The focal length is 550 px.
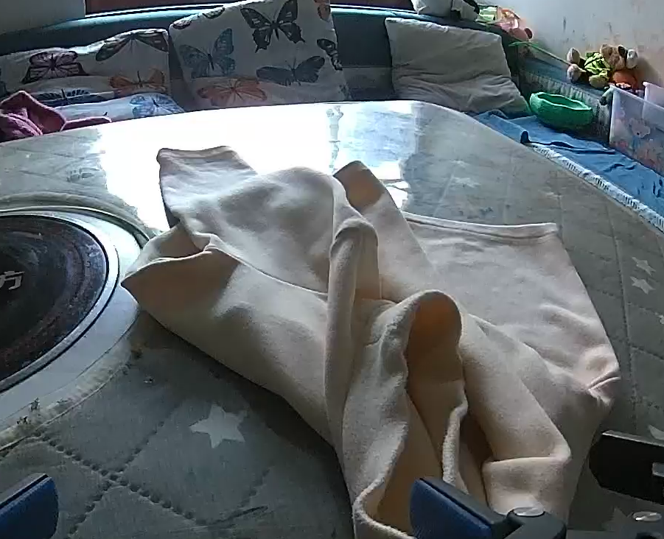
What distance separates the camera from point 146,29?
5.666ft

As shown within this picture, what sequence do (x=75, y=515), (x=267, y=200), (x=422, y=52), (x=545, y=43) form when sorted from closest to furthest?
(x=75, y=515), (x=267, y=200), (x=422, y=52), (x=545, y=43)

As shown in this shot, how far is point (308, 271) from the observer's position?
32.0 centimetres

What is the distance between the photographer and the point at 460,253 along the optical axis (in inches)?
14.28

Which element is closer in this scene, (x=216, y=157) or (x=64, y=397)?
(x=64, y=397)

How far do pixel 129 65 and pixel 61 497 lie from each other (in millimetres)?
1729

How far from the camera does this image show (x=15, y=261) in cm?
32.3

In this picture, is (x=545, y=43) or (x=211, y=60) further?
(x=545, y=43)

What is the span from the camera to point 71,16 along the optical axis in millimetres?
1667

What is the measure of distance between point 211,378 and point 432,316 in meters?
0.108

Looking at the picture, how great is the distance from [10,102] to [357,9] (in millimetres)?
1368

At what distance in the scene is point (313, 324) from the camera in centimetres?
27.2

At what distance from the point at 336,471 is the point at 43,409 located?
0.134 meters

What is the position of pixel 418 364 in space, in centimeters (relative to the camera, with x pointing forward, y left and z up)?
(22.9, -3.7, -3.9)

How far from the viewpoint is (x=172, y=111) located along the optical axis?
160.7 cm

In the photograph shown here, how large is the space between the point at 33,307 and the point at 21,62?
1601 mm

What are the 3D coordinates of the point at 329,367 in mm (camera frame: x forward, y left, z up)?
(229, 1, -41)

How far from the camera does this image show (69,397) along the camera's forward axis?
0.227 metres

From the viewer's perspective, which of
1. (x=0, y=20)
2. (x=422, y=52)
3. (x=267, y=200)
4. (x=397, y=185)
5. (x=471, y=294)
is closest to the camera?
(x=471, y=294)

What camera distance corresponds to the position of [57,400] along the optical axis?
0.733ft

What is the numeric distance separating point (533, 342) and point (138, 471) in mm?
214

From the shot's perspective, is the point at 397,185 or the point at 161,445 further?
the point at 397,185

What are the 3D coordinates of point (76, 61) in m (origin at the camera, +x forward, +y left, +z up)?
(1.547, 0.785, 0.701)
